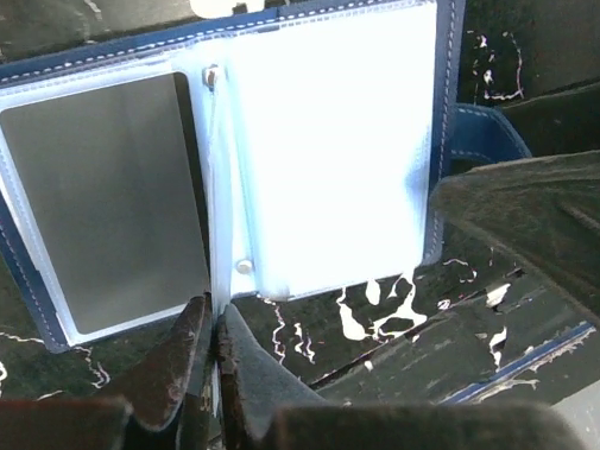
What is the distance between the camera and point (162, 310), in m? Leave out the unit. 0.189
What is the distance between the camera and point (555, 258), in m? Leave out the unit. 0.164
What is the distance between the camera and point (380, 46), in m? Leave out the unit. 0.169
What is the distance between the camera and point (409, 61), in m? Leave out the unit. 0.175
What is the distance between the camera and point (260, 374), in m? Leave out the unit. 0.087
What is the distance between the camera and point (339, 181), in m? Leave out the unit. 0.185
